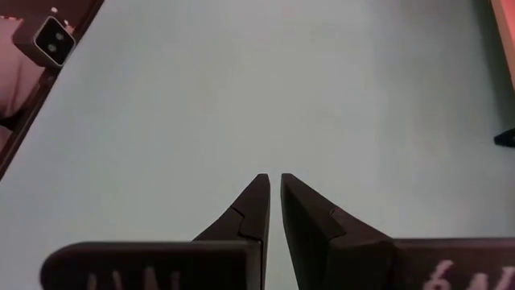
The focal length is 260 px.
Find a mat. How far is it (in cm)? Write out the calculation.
Pixel: (273, 97)
Opposite edges: (22, 145), (494, 145)
Size in the image = 494 − 22 = 472 px
Real size ≈ 52.4 cm
Distance = focal length × real size / size in the image = 260 × 52.4 / 472 = 28.9 cm
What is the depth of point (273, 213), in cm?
26.0
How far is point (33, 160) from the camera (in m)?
0.274
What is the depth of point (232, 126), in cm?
29.7
